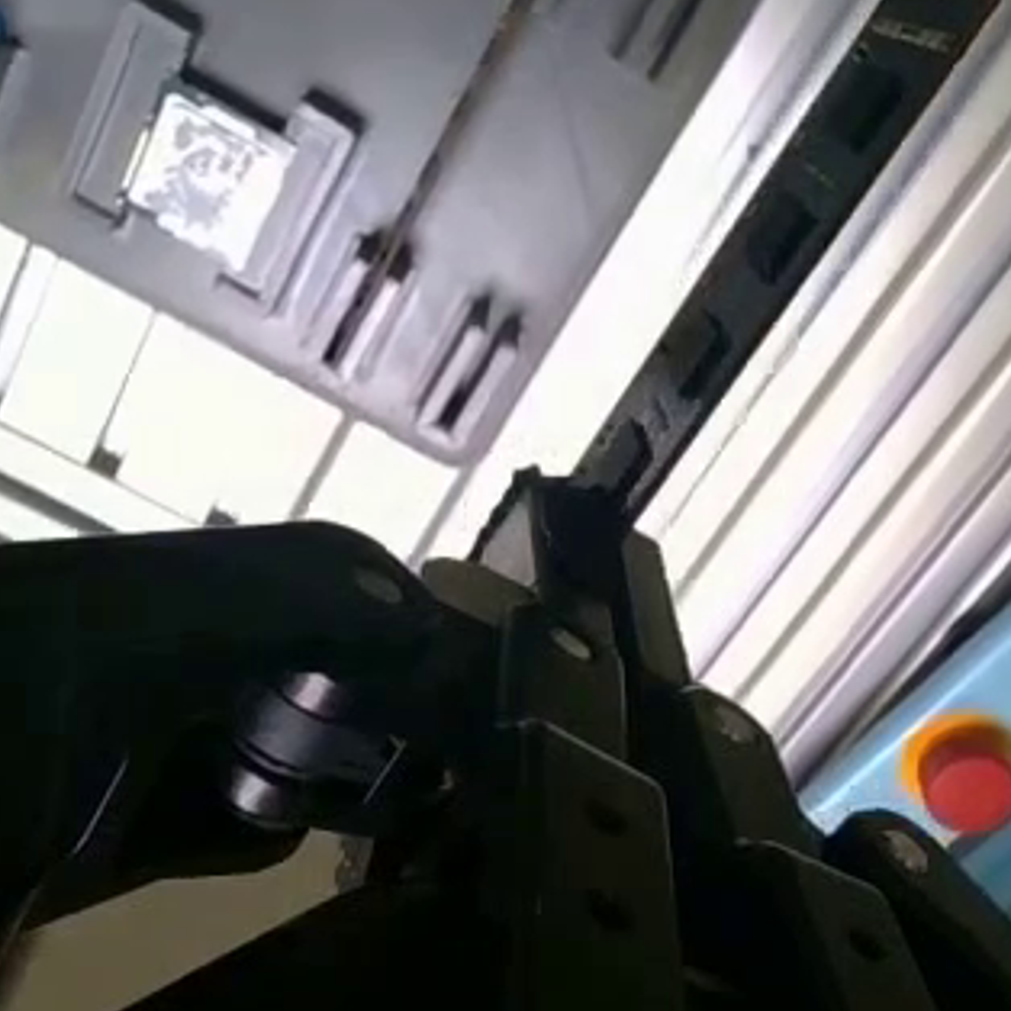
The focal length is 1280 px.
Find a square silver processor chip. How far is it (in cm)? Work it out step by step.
Pixel: (207, 172)
Opposite edges: (140, 141), (271, 211)
Apparent size = sqrt((271 - 140)^2 + (211 - 141)^2) = 149 px
Real size ≈ 3.8 cm
Distance from the camera = focal length * real size / apparent size = 1280 * 3.8 / 149 = 32.6 cm
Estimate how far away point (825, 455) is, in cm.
39.0
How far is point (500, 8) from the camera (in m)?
0.326
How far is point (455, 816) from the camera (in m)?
0.098
